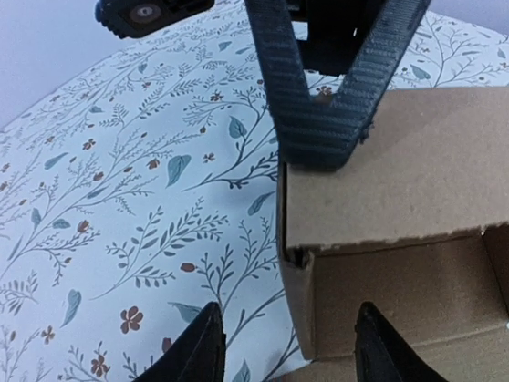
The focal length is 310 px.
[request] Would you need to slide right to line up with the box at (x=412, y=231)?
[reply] Yes.
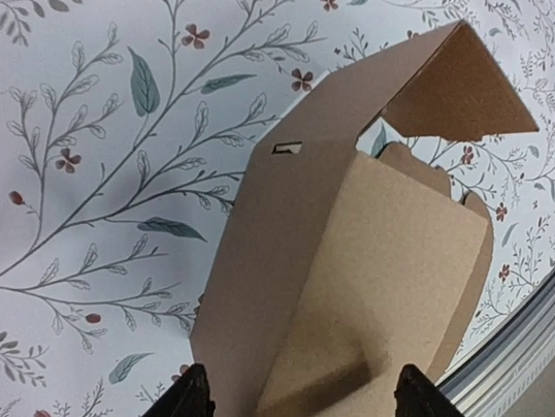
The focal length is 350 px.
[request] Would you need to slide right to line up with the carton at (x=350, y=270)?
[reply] Yes.
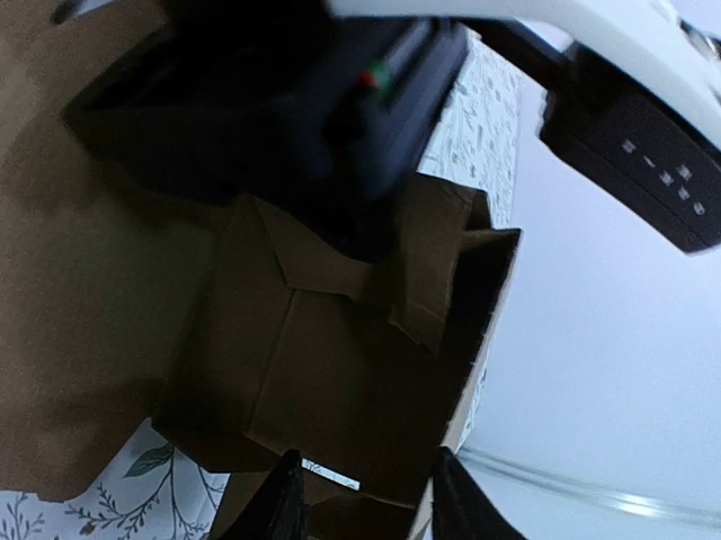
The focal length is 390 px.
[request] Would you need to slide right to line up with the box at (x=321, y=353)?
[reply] No.
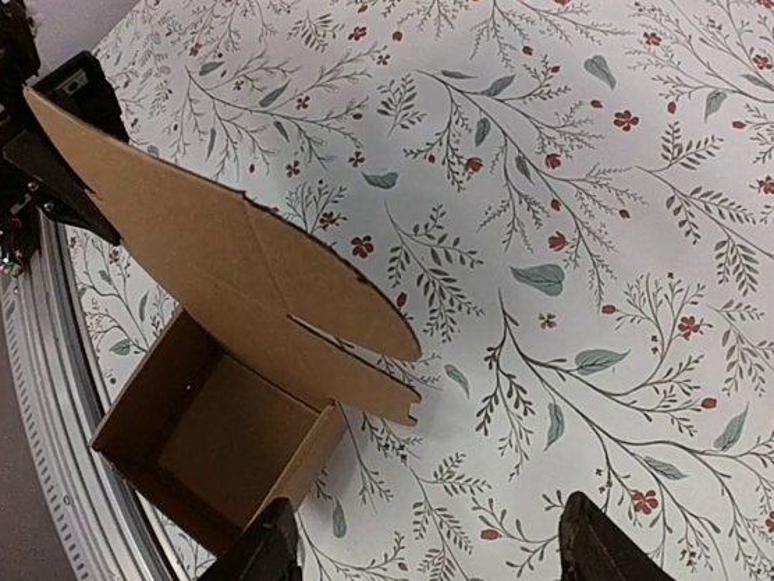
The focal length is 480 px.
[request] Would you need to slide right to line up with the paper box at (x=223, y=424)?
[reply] No.
